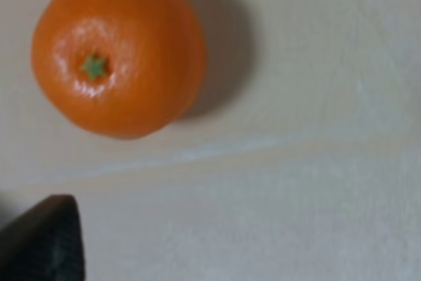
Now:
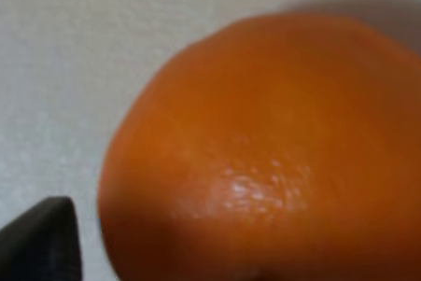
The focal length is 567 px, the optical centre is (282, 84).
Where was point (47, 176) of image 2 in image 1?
[31, 112]
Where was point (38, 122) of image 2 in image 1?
[26, 81]
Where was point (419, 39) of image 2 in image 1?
[195, 4]
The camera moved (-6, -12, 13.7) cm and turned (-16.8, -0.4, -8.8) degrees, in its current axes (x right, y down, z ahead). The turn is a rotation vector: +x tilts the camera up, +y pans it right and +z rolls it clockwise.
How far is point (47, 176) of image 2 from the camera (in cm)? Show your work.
Same point in image 1: (31, 112)
Lens distortion: small
Without the rotation = (31, 112) rotated by (16.8, 0.4, 8.8) degrees = (38, -97)
Shift in y = -97 - 176 = -273 px
Pixels from centre = -97 - 84 = -181 px
Depth = (focal length · move down - pixels from centre · move ahead) / shift = (567 · (-12) - (-181) · 13.7) / (-273) = (-6804 - (-2479.7)) / (-273) = -4324.3 / (-273) = 15.8 cm
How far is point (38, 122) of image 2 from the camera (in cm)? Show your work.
Same point in image 1: (26, 81)
Lens distortion: small
Without the rotation = (26, 81) rotated by (16.8, 0.4, 8.8) degrees = (33, -132)
Shift in y = -132 - 122 = -254 px
Pixels from centre = -132 - 84 = -216 px
Depth = (focal length · move down - pixels from centre · move ahead) / shift = (567 · (-12) - (-216) · 13.7) / (-254) = (-6804 - (-2959.2)) / (-254) = -3844.8 / (-254) = 15.1 cm
